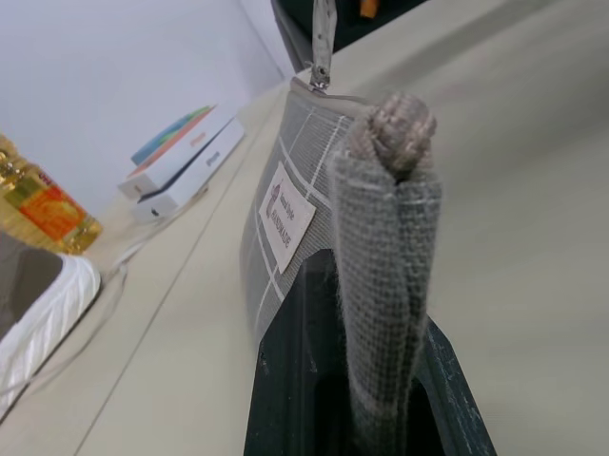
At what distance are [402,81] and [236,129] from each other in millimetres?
257

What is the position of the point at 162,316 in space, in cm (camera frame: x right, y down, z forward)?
(-9.8, 6.1, 26.3)

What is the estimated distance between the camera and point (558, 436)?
3.68 inches

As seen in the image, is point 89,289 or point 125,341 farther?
point 89,289

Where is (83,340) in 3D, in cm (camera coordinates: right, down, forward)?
(-17.7, 9.0, 30.2)

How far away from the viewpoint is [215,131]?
1.632ft

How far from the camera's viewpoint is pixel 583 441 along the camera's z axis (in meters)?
0.090

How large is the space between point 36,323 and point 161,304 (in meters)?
0.114

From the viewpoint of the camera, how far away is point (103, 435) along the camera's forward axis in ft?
0.656

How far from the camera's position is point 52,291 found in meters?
0.321

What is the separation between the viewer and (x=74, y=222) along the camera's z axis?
511 millimetres

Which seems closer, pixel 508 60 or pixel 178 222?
pixel 508 60

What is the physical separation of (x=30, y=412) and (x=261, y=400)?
0.292 metres

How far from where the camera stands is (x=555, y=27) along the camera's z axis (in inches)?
10.12

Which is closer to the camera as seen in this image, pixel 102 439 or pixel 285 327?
pixel 285 327

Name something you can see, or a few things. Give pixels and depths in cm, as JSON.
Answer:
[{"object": "white label", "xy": [287, 214], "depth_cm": 12.6}]

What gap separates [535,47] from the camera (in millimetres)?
250

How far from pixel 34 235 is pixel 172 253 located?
0.913 feet
